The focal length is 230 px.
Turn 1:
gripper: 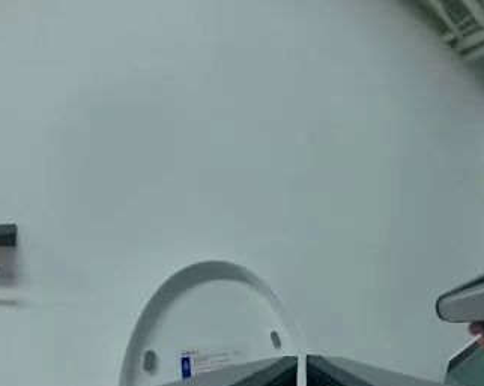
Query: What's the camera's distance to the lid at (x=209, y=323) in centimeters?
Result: Maybe 42.4 cm.
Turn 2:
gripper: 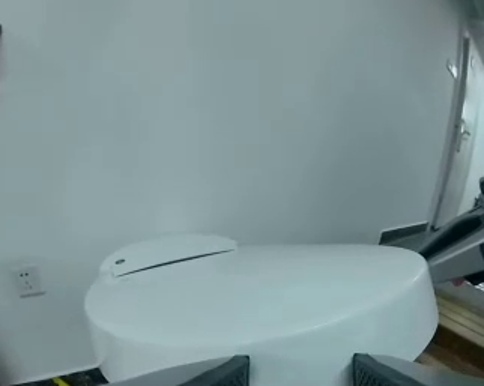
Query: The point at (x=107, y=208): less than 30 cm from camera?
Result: no
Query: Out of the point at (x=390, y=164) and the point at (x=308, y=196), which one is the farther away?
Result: It would be the point at (x=390, y=164).
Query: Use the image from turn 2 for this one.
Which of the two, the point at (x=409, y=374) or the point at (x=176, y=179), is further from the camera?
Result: The point at (x=176, y=179), by depth.
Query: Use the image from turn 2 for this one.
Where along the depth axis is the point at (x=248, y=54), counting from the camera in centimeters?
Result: It's about 70.6 cm away.
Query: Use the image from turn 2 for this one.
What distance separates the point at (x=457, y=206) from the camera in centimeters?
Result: Roughly 194.1 cm from the viewpoint.
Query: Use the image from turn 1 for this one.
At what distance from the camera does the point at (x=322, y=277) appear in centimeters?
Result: I'd say 58.9 cm.
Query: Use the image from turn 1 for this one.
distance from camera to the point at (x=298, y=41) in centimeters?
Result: 72.1 cm.
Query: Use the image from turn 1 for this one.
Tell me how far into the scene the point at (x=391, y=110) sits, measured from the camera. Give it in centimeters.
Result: The camera is 78.9 cm from the point at (x=391, y=110).
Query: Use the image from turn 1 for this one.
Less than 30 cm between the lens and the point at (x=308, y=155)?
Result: no
